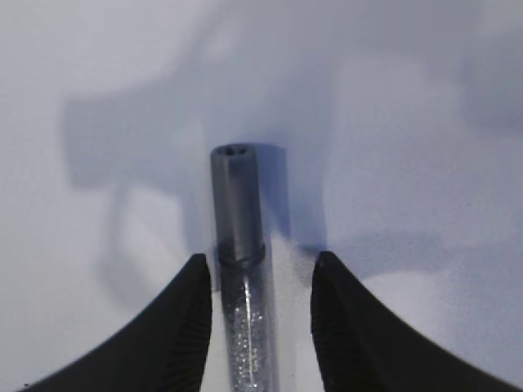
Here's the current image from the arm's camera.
sensor-to-glitter glue tube at (243, 278) distance ... 10.7 cm
